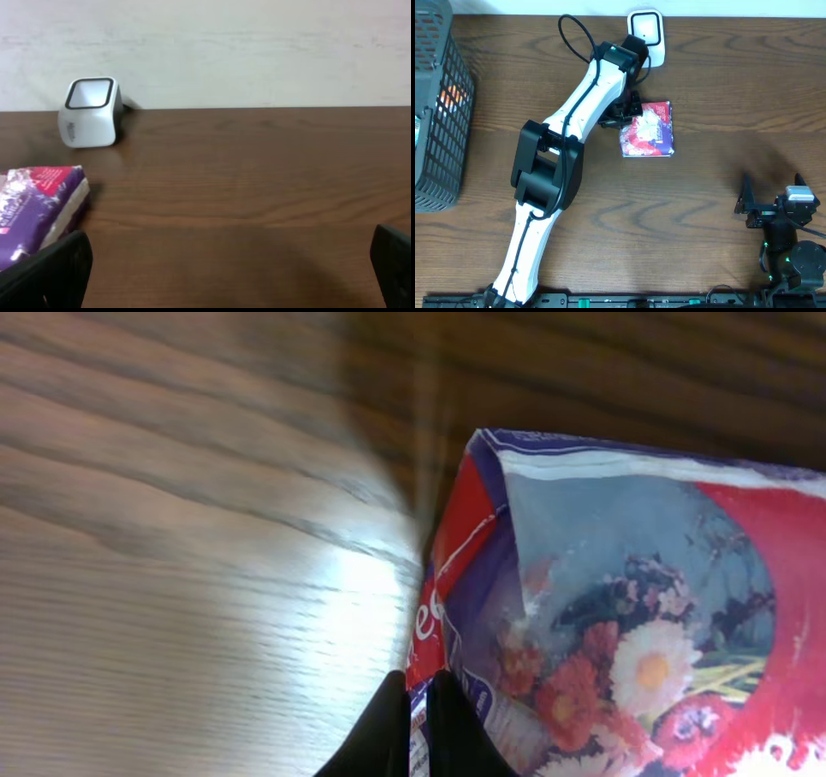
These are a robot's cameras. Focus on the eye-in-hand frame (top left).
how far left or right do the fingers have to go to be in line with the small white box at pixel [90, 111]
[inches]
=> About 8.8 inches left.
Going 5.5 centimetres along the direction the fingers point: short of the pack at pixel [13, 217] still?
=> Yes.
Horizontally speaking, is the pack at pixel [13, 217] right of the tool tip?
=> No.
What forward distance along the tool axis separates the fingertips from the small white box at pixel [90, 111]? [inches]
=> Around 14.3 inches forward.
